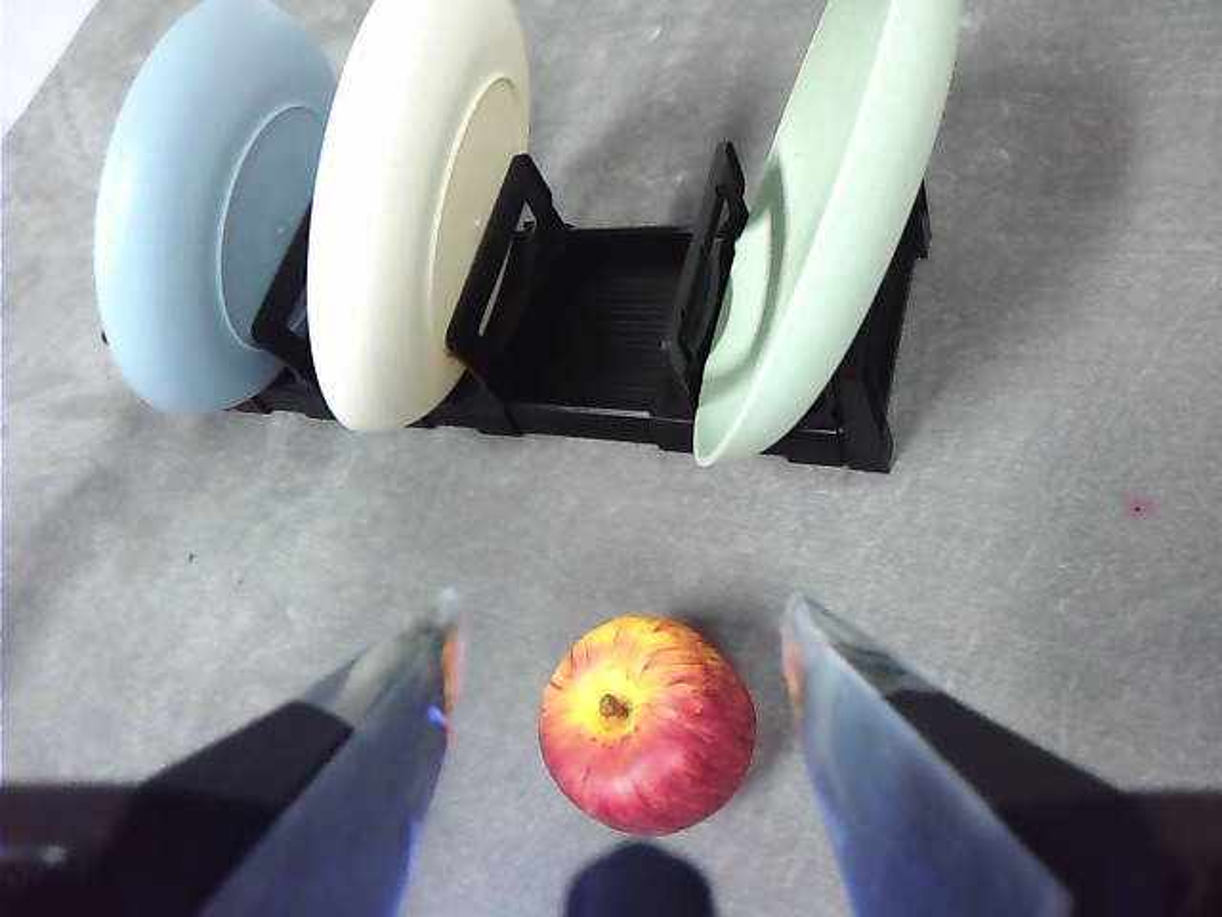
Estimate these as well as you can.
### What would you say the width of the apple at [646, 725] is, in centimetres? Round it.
7 cm

